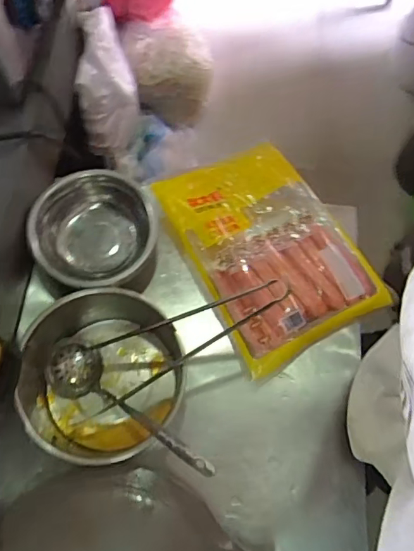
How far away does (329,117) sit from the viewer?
5.496 ft

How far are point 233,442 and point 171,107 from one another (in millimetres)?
1168

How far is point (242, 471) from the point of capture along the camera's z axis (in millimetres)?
624

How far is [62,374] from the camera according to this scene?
639mm

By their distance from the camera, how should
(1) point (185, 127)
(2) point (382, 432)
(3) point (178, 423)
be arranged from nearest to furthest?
(2) point (382, 432)
(3) point (178, 423)
(1) point (185, 127)

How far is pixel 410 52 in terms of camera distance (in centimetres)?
160.3

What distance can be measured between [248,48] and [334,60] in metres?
0.315

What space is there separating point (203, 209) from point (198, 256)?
0.219ft

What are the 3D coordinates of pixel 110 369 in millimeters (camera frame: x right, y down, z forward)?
(-128, 124, 659)

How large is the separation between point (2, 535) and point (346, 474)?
410 millimetres

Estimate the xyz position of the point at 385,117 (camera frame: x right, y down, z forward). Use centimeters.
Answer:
(60.9, -53.9, 166.7)

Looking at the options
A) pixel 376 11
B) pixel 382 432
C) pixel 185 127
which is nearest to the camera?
pixel 382 432

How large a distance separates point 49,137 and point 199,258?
0.843 feet

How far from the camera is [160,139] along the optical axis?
150.7 centimetres

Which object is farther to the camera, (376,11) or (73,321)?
(376,11)

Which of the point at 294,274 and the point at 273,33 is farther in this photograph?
the point at 273,33

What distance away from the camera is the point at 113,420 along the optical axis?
2.094ft

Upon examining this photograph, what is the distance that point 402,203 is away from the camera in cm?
167.6

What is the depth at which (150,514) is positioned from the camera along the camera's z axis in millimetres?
543

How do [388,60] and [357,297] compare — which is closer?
[357,297]

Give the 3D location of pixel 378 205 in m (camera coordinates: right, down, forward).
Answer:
(0.590, -0.244, 1.693)

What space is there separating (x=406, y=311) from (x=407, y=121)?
155.7 cm

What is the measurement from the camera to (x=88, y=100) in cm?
81.8
